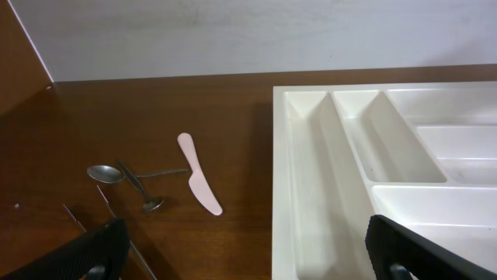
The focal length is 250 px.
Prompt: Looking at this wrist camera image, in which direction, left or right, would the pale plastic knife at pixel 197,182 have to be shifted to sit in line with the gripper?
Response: Right.

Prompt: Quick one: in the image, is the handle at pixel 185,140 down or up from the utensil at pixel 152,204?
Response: Up.

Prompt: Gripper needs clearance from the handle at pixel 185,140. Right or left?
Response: Right.

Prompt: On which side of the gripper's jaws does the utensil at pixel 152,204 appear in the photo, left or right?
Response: Left.

